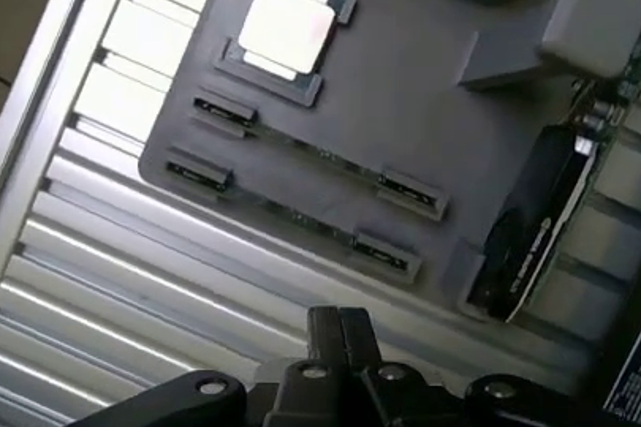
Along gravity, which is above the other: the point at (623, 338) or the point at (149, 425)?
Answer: The point at (149, 425).
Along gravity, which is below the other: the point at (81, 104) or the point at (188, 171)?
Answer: The point at (81, 104).
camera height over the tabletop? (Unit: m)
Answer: 0.350 m.
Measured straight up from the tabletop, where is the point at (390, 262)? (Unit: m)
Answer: 0.024 m.
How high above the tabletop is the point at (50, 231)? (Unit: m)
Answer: 0.000 m.
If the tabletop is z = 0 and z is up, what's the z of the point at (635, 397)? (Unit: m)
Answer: 0.018 m.
